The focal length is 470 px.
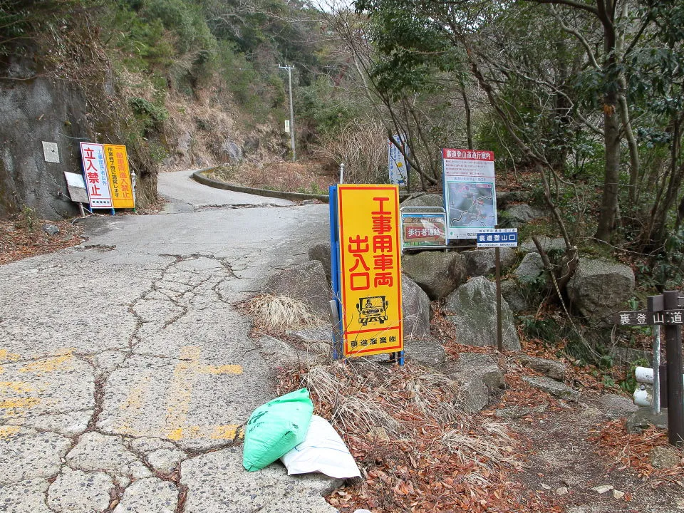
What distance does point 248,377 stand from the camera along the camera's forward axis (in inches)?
154

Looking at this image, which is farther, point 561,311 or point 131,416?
point 561,311

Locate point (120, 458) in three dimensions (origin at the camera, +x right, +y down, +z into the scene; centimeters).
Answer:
(-130, 119, 280)

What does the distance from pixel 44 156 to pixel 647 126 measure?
1158cm

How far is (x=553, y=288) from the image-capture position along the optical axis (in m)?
7.52

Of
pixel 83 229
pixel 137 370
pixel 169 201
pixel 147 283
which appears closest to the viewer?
pixel 137 370

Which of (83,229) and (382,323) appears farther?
(83,229)

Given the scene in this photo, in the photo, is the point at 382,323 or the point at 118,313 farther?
the point at 118,313

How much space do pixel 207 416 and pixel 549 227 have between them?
738 centimetres

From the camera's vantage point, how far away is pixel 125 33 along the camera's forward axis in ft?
56.5

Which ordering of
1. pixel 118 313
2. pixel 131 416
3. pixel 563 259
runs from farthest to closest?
1. pixel 563 259
2. pixel 118 313
3. pixel 131 416

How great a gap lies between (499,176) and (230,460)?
1051 cm

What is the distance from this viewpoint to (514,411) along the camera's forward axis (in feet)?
16.0

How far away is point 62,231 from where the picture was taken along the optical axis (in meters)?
8.97

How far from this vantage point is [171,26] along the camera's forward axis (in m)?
25.8

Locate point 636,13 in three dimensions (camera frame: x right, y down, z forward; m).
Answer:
(4.96, -4.10, 7.85)

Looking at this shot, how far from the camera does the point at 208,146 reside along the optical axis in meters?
30.6

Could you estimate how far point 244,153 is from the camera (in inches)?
1319

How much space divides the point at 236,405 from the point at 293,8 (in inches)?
777

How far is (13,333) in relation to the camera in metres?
4.35

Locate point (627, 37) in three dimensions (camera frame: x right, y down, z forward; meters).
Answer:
(4.97, -3.82, 8.13)

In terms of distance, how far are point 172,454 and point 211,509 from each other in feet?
1.73

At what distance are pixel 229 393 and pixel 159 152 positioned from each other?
15335 millimetres
